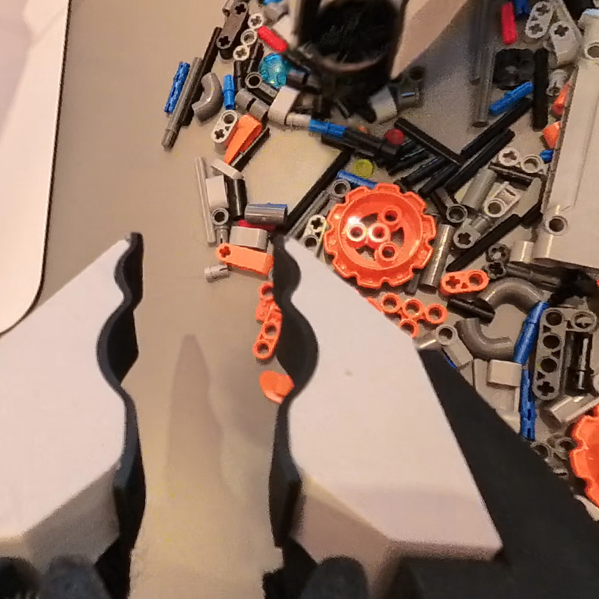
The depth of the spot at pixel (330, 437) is 78 mm.
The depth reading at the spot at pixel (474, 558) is 66 mm.
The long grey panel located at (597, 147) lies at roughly 195 mm from the camera.
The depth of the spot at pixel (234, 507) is 200 mm.
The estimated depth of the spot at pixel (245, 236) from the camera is 209 mm.
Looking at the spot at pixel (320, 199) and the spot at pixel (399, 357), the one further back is the spot at pixel (320, 199).
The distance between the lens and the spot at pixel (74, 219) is 223 mm.
